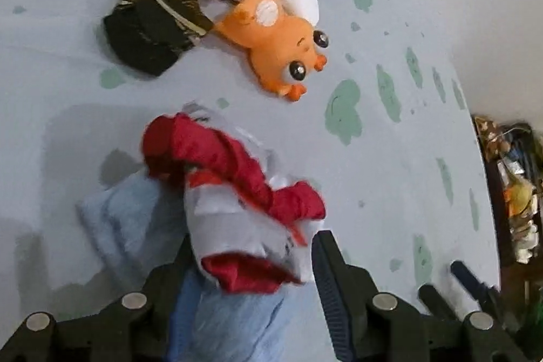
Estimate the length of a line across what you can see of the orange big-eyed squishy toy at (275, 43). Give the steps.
Actual span ≈ 4.8 cm
Edge pixels: (250, 65), (304, 19)
Span in the image = √((304 − 250)² + (65 − 19)²) = 71 px
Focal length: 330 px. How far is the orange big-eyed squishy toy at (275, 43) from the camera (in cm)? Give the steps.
Distance = focal length × actual span ÷ span in the image = 330 × 4.8 ÷ 71 = 22.3 cm
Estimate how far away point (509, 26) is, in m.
0.520
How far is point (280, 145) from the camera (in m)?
0.220
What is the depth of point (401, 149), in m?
0.331
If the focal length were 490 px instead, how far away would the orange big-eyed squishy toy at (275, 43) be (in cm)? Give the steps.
Distance = focal length × actual span ÷ span in the image = 490 × 4.8 ÷ 71 = 33.1 cm
